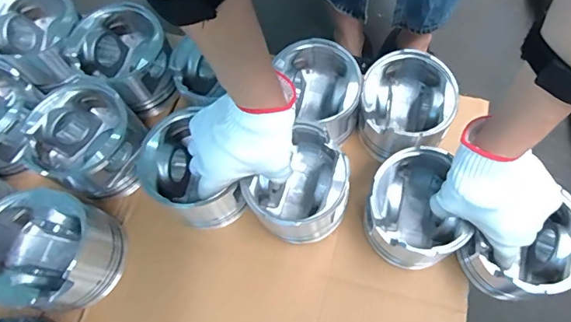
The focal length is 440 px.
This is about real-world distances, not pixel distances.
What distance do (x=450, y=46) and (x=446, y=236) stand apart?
634 mm

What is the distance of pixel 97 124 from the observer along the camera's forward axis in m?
0.560

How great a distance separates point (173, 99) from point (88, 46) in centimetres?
11.4

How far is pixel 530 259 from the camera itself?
0.444 metres

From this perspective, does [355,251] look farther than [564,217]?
Yes

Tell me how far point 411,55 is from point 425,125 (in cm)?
8.5

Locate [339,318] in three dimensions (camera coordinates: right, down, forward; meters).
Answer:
(0.062, 0.173, 0.493)

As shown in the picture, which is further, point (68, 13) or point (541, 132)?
point (68, 13)

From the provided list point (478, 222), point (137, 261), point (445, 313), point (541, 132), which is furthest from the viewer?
point (137, 261)

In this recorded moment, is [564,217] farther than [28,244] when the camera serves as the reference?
No

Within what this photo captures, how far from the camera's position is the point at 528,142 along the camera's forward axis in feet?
1.064

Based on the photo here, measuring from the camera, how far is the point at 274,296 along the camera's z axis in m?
0.510

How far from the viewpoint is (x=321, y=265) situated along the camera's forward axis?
51.2cm

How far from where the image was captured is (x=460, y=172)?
0.373 m

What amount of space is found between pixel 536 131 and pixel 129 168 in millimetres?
425

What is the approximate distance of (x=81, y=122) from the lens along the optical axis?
1.808 feet

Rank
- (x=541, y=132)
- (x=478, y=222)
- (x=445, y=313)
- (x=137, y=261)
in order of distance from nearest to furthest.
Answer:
(x=541, y=132) < (x=478, y=222) < (x=445, y=313) < (x=137, y=261)

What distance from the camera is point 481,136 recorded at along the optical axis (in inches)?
14.47

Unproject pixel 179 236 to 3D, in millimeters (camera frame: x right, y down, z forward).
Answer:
(-123, 89, 549)

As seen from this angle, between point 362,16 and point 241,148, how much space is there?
37.0cm

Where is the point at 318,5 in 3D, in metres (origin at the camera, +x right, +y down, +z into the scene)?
(0.072, -0.337, 0.937)

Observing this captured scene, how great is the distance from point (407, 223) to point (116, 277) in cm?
32.5

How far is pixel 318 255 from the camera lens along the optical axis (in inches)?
20.31
